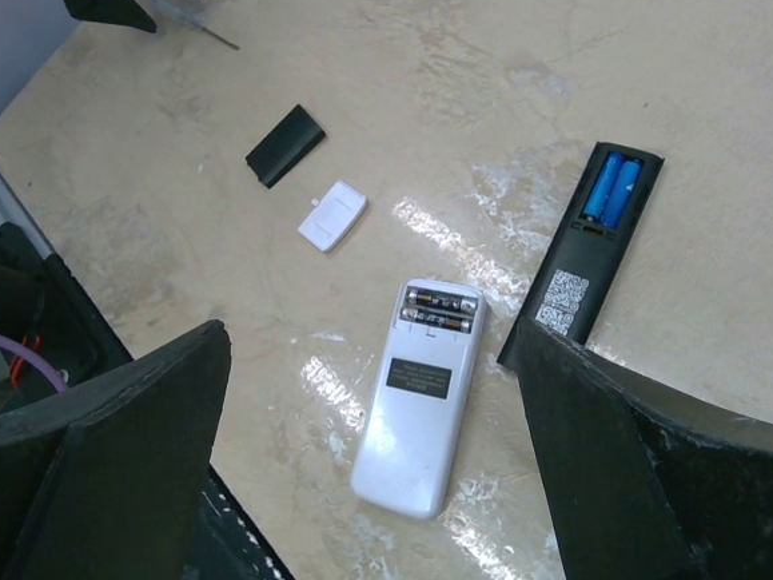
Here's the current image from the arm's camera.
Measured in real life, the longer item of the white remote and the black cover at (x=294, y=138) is the white remote.
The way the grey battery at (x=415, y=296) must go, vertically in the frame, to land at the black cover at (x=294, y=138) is up.
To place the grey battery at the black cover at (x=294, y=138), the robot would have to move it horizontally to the left in the image.
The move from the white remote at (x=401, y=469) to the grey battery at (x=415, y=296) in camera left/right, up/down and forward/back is 0.4 in right, 3.7 in up and 1.3 in forward.
